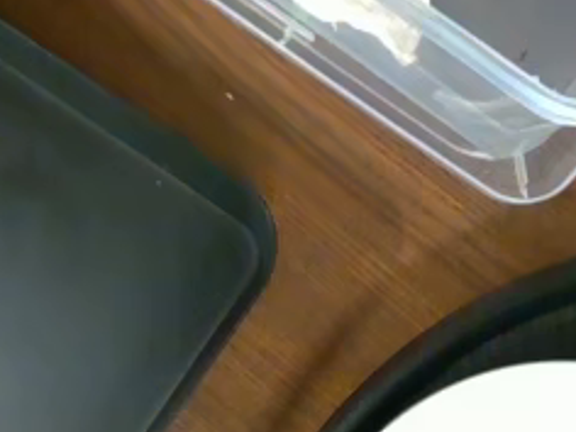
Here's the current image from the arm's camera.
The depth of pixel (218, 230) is 30 cm.
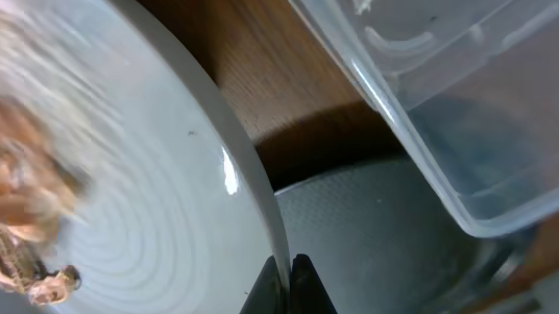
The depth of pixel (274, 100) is 19 cm.
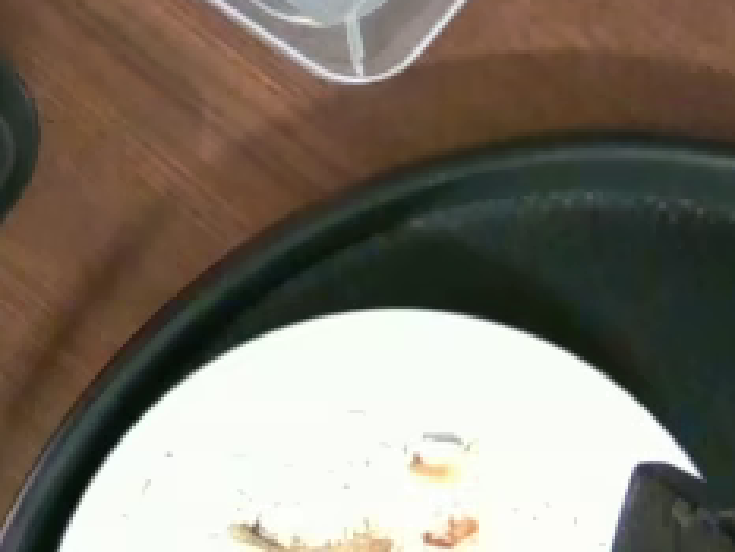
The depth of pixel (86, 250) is 28 cm.
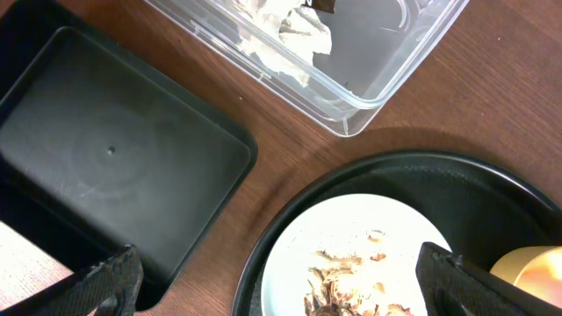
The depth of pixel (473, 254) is 29 cm.
